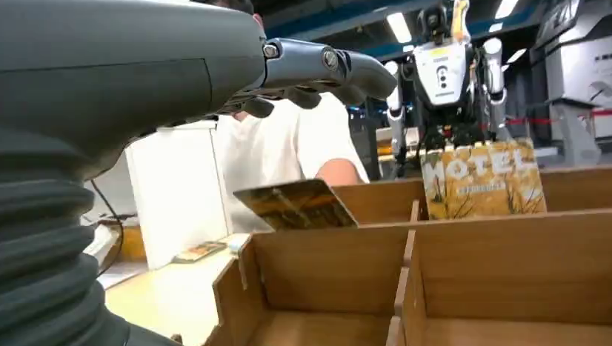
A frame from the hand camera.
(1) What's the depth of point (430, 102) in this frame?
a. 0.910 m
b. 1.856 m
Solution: b
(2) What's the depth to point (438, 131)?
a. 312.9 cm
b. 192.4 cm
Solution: b
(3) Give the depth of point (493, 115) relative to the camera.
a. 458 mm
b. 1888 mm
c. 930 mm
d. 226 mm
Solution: b
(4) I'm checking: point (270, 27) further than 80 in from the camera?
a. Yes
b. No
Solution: a
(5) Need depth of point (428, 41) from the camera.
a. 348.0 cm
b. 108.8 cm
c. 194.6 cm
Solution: c
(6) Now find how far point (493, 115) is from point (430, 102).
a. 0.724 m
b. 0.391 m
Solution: b
